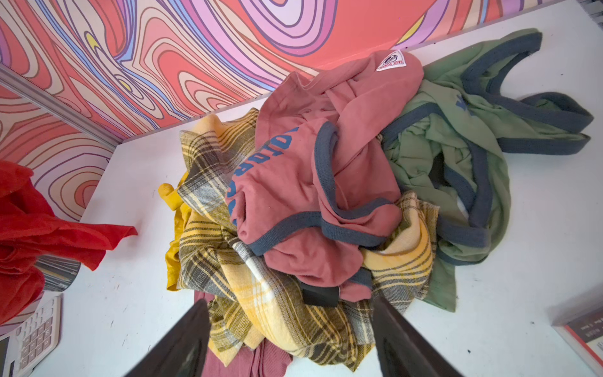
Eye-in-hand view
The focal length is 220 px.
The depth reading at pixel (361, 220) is 8.9 in.
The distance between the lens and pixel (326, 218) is 8.7 in.
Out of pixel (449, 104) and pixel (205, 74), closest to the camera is pixel (449, 104).
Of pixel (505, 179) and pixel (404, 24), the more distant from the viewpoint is pixel (404, 24).
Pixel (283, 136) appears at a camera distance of 10.9 in.
